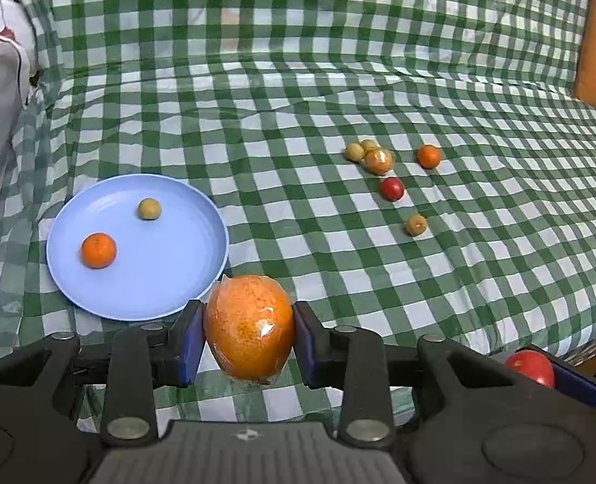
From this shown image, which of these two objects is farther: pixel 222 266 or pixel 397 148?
pixel 397 148

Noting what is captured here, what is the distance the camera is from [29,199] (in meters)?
0.390

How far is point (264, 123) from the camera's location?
589 millimetres

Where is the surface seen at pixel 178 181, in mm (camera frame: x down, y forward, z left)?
(-71, 456, 139)

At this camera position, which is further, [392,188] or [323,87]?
[323,87]

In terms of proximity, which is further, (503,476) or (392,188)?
(392,188)

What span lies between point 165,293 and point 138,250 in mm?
63

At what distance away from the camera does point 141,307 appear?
0.371 m

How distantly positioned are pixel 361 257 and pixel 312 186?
122mm

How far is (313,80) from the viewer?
67.4 cm

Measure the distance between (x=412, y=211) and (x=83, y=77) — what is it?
57.2cm

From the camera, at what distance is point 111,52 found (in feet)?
1.935

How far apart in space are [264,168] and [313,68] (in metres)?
0.287

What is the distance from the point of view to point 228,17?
0.630 metres

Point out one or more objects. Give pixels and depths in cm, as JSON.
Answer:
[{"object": "green-and-white checked cloth", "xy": [316, 66], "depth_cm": 70.8}, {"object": "small yellowish fruit", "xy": [148, 209], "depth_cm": 43.0}, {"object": "light blue plate", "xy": [174, 279], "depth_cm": 40.0}]

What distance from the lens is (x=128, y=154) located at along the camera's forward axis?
48.1cm

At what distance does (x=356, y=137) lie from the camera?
61.1 centimetres

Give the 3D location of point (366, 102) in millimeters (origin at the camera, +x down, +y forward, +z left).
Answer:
(-238, 673, -123)
